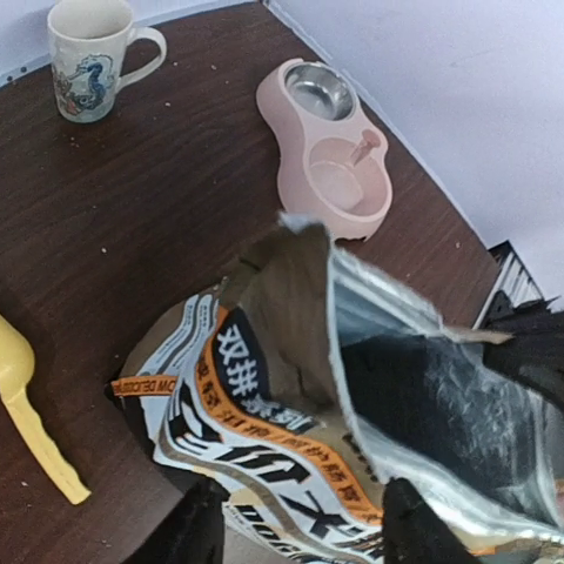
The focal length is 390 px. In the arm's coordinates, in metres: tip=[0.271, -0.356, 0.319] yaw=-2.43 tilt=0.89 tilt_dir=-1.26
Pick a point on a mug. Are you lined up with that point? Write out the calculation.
Mug: pixel (80, 85)
Spot straight below the gripper: (214, 469)
Error right in the image ≈ -0.161 m
Error up in the image ≈ 0.349 m
Image right, in the arm's axes = (cos(yaw), sin(yaw)) = (cos(-2.43), sin(-2.43)) = (-0.757, -0.653)
Image up, in the arm's axes = (-sin(yaw), cos(yaw)) = (0.653, -0.757)
Move = error right × image right + error up × image up = -0.161 × (-0.757, -0.653) + 0.349 × (0.653, -0.757) = (0.350, -0.159) m
New position = tip + move = (0.271, -0.356) + (0.350, -0.159) = (0.621, -0.515) m
Length of the move = √(0.350² + (-0.159)²) = 0.384 m
Lined up (within 0.02 m)? 0.384 ≥ 0.02, so no
